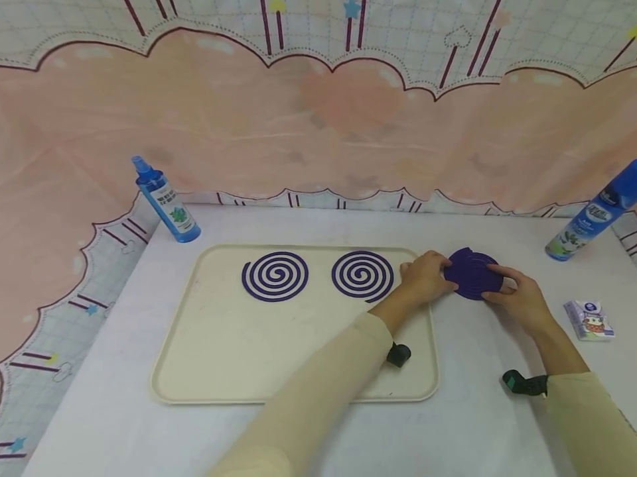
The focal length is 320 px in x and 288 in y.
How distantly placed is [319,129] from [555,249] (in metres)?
0.53

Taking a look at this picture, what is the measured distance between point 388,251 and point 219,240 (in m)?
0.34

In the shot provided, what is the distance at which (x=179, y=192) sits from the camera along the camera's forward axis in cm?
69.5

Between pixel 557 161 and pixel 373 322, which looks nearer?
pixel 373 322

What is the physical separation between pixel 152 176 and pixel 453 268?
55.6 cm

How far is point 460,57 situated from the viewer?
1.261 feet

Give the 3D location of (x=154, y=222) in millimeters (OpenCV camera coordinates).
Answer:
(-325, -35, 698)

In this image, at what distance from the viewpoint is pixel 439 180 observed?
1.975ft

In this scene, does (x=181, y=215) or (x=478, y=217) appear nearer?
(x=181, y=215)

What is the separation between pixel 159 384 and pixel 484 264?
57.7 centimetres

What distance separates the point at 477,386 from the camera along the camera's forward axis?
1.503 ft

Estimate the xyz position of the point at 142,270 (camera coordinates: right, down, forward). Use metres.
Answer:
(-0.314, 0.065, 0.632)

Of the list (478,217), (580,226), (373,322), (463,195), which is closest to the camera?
(373,322)

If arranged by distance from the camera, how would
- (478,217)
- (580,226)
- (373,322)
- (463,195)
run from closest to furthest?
(373,322)
(580,226)
(463,195)
(478,217)

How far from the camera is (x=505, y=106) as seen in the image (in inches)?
17.35

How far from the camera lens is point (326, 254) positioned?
0.63m

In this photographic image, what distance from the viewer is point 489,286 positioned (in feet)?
1.81

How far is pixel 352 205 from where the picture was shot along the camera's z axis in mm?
701

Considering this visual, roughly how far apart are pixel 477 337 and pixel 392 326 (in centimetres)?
18.8

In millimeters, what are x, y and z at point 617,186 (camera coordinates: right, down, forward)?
(470, -91, 437)

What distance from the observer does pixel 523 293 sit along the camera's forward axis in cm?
47.7

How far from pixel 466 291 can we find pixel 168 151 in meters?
0.59

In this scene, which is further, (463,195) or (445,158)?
(463,195)
